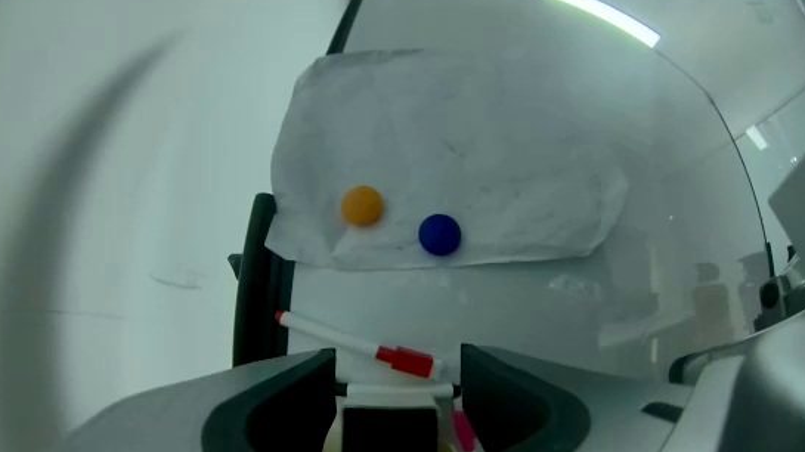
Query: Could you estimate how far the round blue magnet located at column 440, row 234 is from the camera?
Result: About 0.148 m from the camera.
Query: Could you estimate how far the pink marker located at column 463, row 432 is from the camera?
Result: About 0.116 m from the camera.
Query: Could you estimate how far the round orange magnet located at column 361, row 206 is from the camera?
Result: About 0.157 m from the camera.
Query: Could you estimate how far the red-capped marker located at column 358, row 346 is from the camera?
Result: About 0.138 m from the camera.
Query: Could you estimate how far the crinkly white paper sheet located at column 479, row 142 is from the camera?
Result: About 0.165 m from the camera.
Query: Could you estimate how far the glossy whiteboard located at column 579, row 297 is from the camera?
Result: About 0.143 m from the camera.
